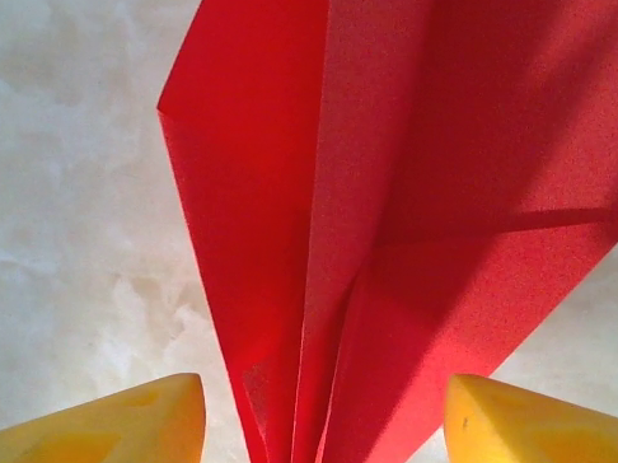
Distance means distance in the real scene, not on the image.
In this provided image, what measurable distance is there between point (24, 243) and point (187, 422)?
0.11 metres

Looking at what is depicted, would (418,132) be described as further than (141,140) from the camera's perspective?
No

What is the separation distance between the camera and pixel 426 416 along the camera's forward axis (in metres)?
0.12

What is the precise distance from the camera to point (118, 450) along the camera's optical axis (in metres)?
0.07

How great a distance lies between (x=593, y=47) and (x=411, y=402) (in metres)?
0.09

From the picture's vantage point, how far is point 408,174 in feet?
0.38

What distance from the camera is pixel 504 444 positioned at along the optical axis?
0.219 ft

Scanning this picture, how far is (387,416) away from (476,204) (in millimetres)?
57

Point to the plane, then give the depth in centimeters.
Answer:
[425, 155], 11.3 centimeters

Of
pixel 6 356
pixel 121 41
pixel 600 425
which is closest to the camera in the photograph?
pixel 600 425

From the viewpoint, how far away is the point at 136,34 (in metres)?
0.14

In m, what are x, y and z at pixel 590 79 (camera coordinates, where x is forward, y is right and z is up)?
(0.100, 0.058, 0.031)

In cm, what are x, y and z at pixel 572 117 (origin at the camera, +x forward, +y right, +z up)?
(10.2, 5.6, 2.4)

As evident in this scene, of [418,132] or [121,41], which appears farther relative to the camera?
[121,41]

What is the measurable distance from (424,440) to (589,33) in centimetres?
10.0

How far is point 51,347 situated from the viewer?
0.17m

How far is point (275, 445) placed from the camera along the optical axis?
0.12 m

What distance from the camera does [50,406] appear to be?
0.17 metres
